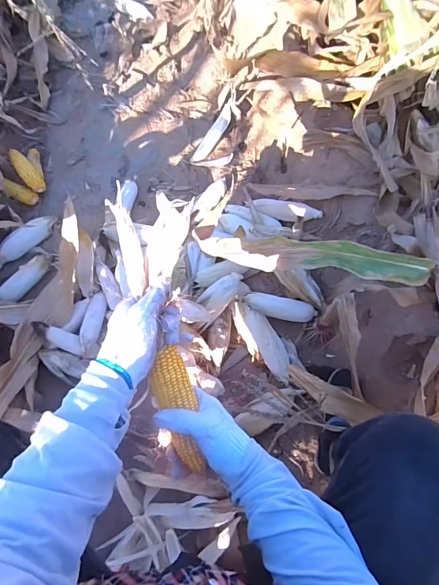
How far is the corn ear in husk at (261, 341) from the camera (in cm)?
92.3
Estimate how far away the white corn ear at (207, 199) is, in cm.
117.8
